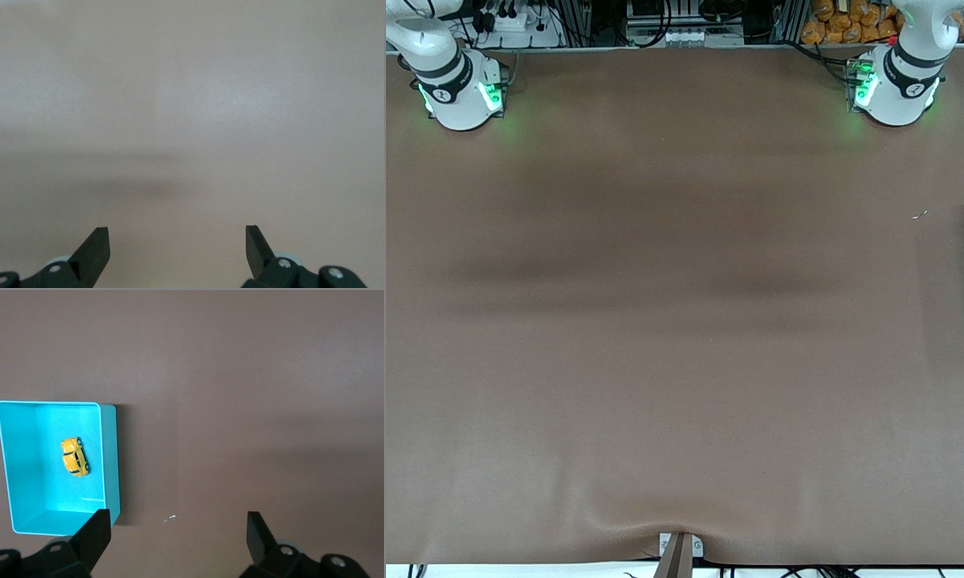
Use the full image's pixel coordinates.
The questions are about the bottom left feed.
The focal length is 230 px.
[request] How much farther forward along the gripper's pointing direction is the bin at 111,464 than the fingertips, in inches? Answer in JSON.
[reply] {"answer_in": 15.9}
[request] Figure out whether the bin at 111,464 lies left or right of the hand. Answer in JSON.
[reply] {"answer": "left"}
